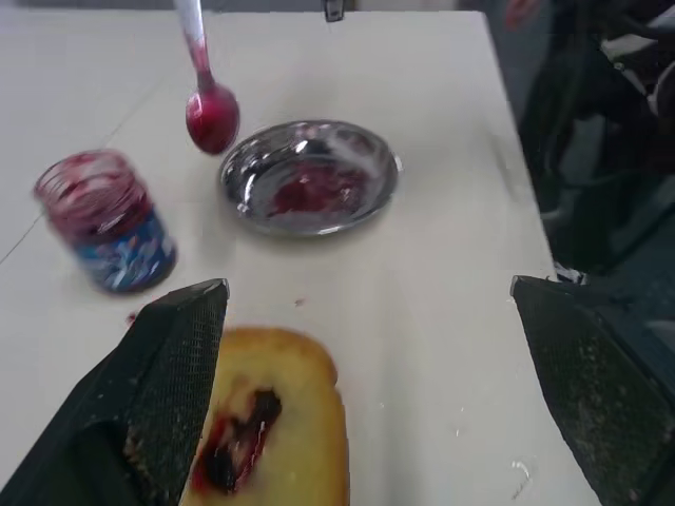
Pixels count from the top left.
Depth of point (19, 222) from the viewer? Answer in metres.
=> 0.324
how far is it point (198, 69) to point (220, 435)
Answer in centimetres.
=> 18.3
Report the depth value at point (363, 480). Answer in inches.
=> 7.8
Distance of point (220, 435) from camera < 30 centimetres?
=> Yes.
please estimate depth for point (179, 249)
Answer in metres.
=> 0.300
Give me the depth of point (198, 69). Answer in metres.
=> 0.215
